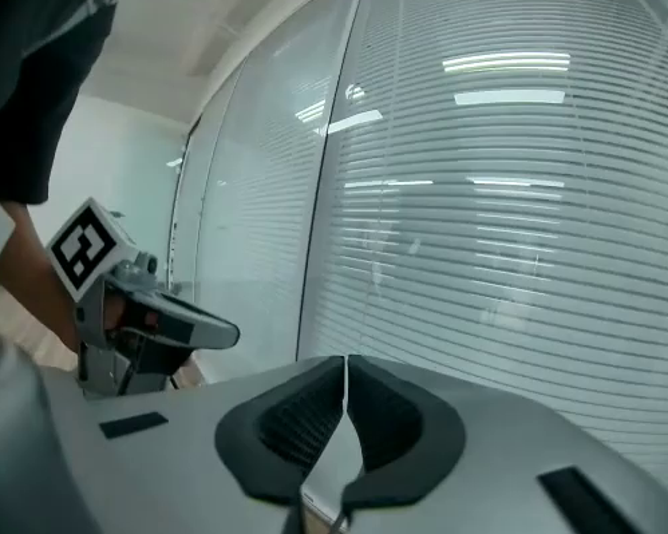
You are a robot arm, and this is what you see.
depth from camera for point (x=303, y=129)
A rough figure will do.
494 mm
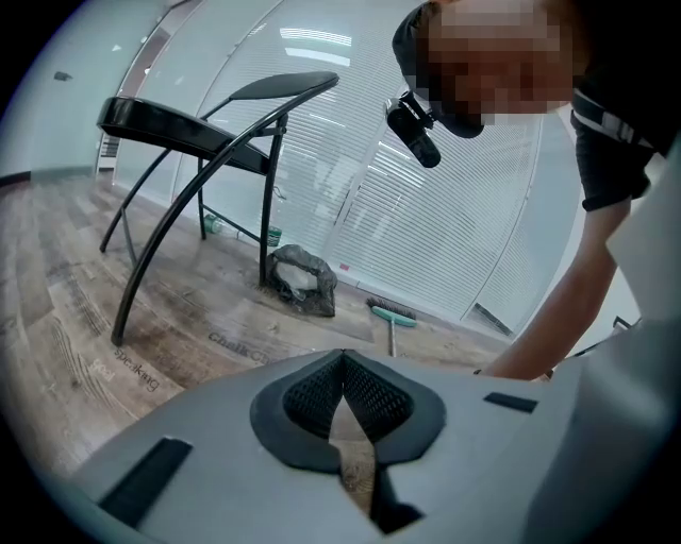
depth from camera for point (x=431, y=330)
A rough figure will do.
780 mm
